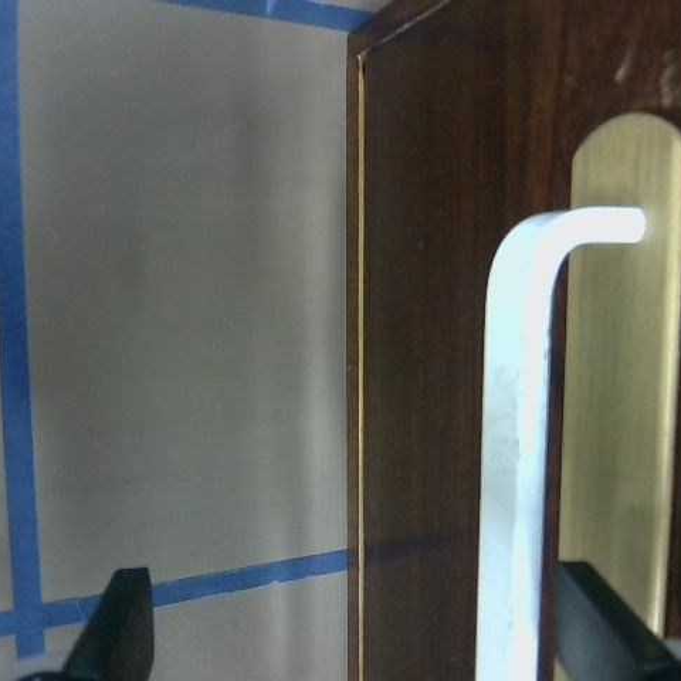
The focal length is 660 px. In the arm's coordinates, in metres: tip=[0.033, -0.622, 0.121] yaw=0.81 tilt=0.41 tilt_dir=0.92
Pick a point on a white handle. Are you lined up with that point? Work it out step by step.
White handle: pixel (518, 453)
Where the gripper would land: (208, 463)
Error right in the image ≈ 0.024 m
Error up in the image ≈ 0.035 m
Image right, in the arm's axes = (cos(yaw), sin(yaw)) = (cos(0.81), sin(0.81)) = (0.689, 0.724)
Image up, in the arm's axes = (-sin(yaw), cos(yaw)) = (-0.724, 0.689)
Move = error right * image right + error up * image up = 0.024 * (0.689, 0.724) + 0.035 * (-0.724, 0.689) = (-0.009, 0.041) m
Goal = tip + move = (0.033, -0.622) + (-0.009, 0.041) = (0.024, -0.581) m
Distance to move = sqrt((-0.009)^2 + 0.041^2) = 0.042 m
Lined up (within 0.02 m)? 0.042 >= 0.02, so no
